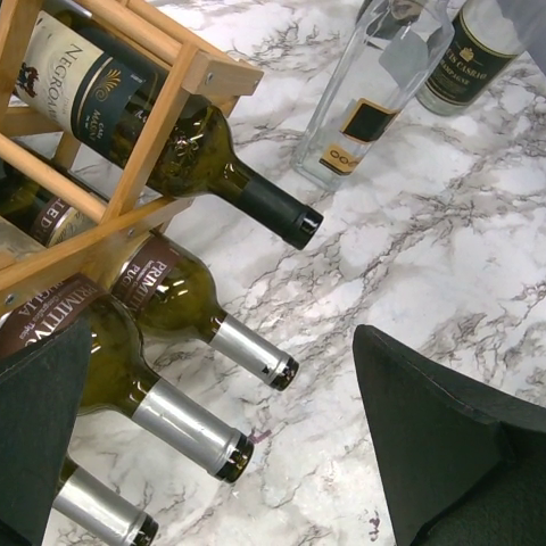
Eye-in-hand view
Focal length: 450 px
In a horizontally flipped copy of this photo, is the slat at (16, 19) to the left or right of the wine bottle at (163, 283)?
right
Sweeping the wine bottle at (163, 283) closer to the slat: fingers go on which side of the wine bottle at (163, 283), right or left, in the camera view?
right
Ranked by vertical place in the image, with rank 1 nearest the top edge, which of the slat or the wine bottle at (163, 283) has the lower-numbered rank?
the slat
